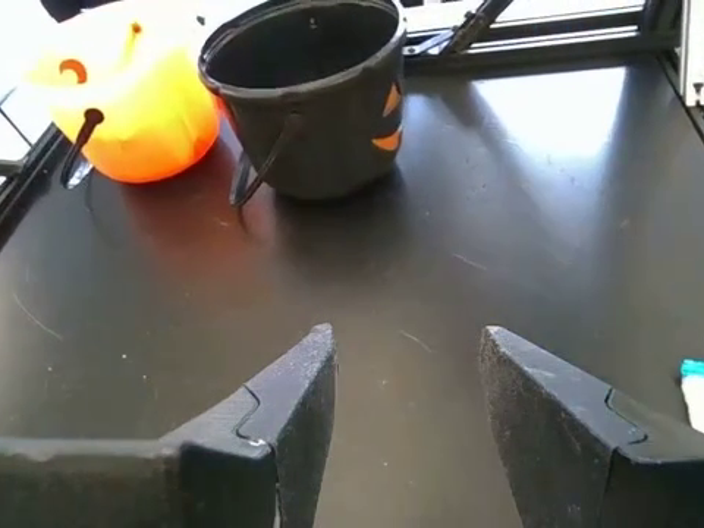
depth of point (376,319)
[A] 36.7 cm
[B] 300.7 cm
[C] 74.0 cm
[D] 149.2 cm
A
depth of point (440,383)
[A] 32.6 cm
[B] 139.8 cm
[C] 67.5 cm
A
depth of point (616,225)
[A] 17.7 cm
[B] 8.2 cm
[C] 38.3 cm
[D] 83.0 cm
C
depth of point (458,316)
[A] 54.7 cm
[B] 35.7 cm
B
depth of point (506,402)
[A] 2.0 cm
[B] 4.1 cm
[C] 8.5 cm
C
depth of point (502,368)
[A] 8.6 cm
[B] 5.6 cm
A
